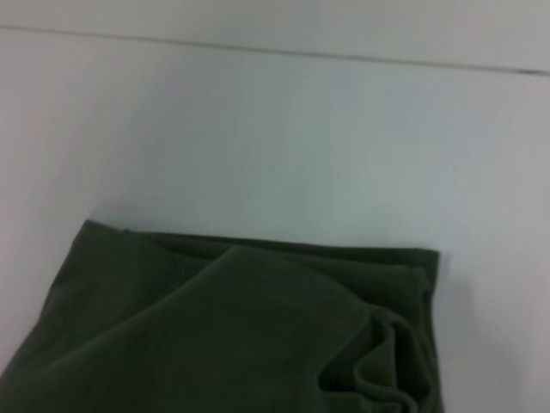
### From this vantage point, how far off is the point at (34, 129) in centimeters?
42.4 cm

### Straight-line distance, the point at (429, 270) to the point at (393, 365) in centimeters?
5.7 cm

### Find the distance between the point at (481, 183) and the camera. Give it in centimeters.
31.0 cm

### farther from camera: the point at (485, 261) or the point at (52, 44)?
the point at (52, 44)

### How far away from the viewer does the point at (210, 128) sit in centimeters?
38.1 cm

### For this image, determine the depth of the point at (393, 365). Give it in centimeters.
26.6 cm

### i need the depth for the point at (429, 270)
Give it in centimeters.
29.1 cm

